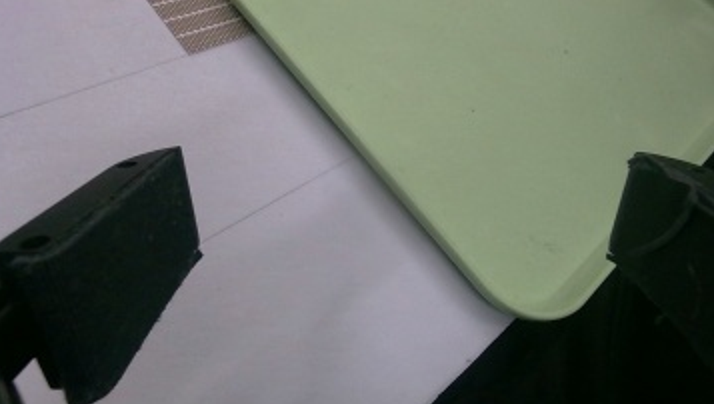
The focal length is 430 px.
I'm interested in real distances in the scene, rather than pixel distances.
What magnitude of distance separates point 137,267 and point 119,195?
12 mm

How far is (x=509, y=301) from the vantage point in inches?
7.24

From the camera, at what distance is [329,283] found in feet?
0.592

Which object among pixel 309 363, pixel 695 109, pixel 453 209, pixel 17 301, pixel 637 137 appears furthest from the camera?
pixel 695 109

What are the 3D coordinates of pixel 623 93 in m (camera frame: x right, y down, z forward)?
(0.178, -0.073, 0.282)

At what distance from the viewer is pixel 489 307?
0.631 feet

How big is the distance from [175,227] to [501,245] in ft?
0.530

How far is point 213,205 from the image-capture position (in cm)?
18.5

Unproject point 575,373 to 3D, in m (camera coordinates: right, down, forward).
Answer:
(0.098, 0.077, 0.189)

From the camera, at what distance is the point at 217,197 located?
18.7 cm

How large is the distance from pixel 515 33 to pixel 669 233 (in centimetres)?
24.9

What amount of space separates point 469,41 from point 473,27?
0.60 inches

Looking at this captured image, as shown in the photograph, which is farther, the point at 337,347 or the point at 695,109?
the point at 695,109

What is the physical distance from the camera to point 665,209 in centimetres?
7.4

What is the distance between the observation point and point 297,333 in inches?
6.60

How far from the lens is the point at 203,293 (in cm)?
16.7

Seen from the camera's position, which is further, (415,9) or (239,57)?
(415,9)

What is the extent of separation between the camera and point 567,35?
29.8 centimetres

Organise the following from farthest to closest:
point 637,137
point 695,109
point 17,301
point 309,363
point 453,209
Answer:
point 695,109 → point 637,137 → point 453,209 → point 309,363 → point 17,301

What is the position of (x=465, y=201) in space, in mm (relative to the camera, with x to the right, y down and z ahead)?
(54, 0, 213)

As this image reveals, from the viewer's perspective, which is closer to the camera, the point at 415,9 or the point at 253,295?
the point at 253,295

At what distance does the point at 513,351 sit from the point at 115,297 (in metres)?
0.166

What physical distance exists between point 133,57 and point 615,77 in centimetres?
29.5
